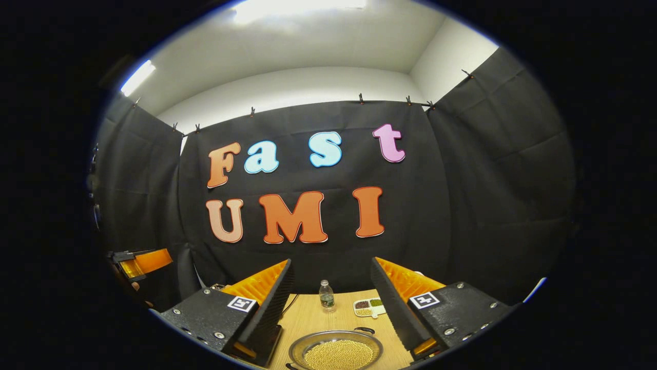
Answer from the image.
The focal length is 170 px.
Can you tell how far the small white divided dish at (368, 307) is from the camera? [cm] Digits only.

52.7

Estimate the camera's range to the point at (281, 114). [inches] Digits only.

37.5

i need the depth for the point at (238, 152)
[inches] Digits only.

34.9

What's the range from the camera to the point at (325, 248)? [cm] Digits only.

80.9

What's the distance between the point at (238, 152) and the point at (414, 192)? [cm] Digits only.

108.2

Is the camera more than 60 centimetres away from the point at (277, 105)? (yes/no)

yes

